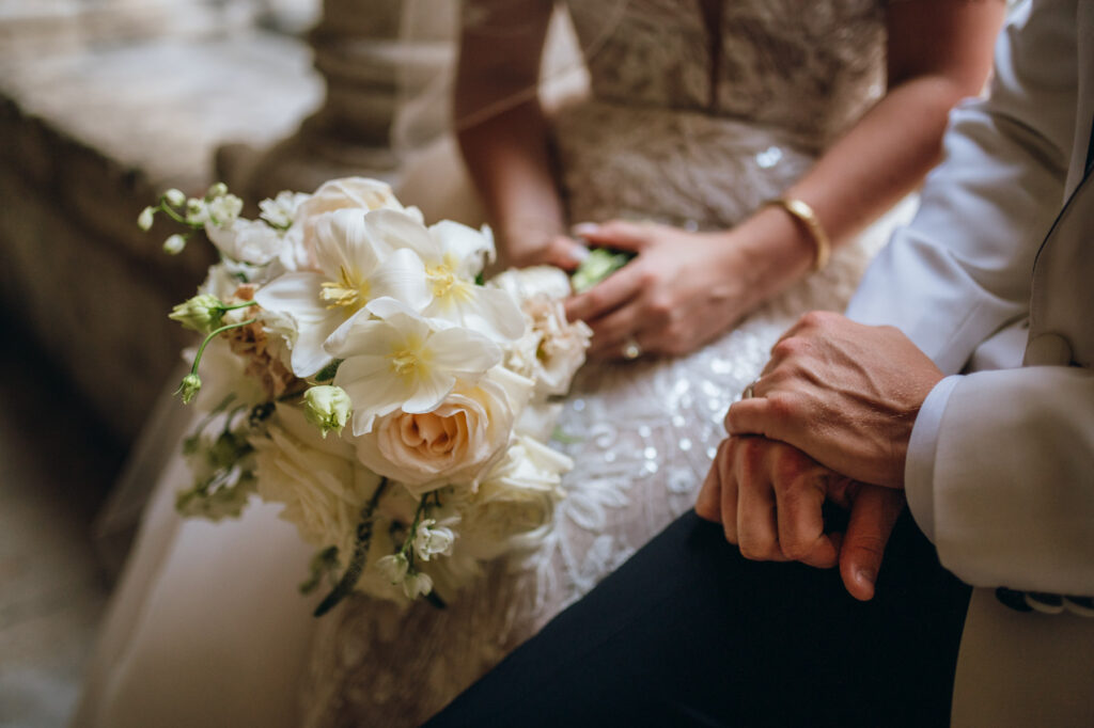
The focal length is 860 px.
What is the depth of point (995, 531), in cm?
38.0
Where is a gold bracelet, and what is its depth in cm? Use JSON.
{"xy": [810, 227], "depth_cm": 63.1}
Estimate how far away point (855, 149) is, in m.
0.625
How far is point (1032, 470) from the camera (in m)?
0.376
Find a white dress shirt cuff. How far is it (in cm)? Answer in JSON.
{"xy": [925, 455], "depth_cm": 39.7}
